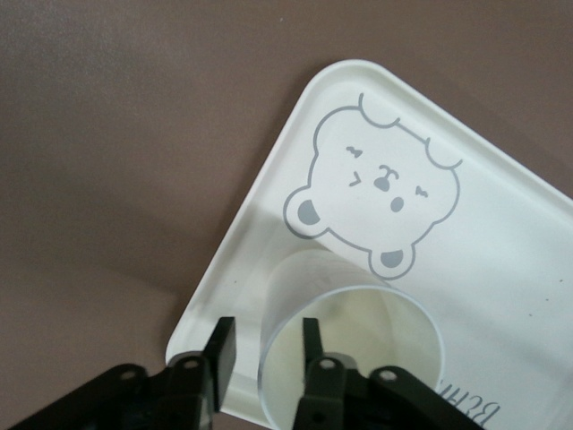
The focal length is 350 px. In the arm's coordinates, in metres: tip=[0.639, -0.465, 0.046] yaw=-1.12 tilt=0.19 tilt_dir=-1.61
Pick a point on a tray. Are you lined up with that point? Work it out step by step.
Tray: pixel (374, 178)
Spot straight below the gripper: (267, 350)
Offset right in the image ≈ 0.071 m
Offset up in the image ≈ 0.077 m
Image right, in the arm's axes = (cos(yaw), sin(yaw)) = (cos(-1.12), sin(-1.12)) = (0.436, -0.900)
Image up, in the arm's axes = (-sin(yaw), cos(yaw)) = (0.900, 0.436)
Move = offset right × image right + offset up × image up = 0.071 × (0.436, -0.900) + 0.077 × (0.900, 0.436) = (0.100, -0.030) m
Goal = tip + move = (0.639, -0.465) + (0.100, -0.030) = (0.739, -0.495) m
Length of the move = √(0.100² + (-0.030)²) = 0.104 m
Lined up (within 0.02 m)? 0.104 ≥ 0.02, so no
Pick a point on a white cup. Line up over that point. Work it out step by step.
White cup: pixel (374, 324)
Spot straight below the gripper: (267, 350)
Offset right in the image ≈ 0.062 m
Offset up in the image ≈ -0.003 m
Image right, in the arm's axes = (cos(yaw), sin(yaw)) = (cos(-1.12), sin(-1.12)) = (0.436, -0.900)
Image up, in the arm's axes = (-sin(yaw), cos(yaw)) = (0.900, 0.436)
Move = offset right × image right + offset up × image up = 0.062 × (0.436, -0.900) + (-0.003) × (0.900, 0.436) = (0.024, -0.057) m
Goal = tip + move = (0.639, -0.465) + (0.024, -0.057) = (0.663, -0.522) m
Length of the move = √(0.024² + (-0.057)²) = 0.062 m
Already lined up (within 0.02 m)? 0.062 ≥ 0.02, so no
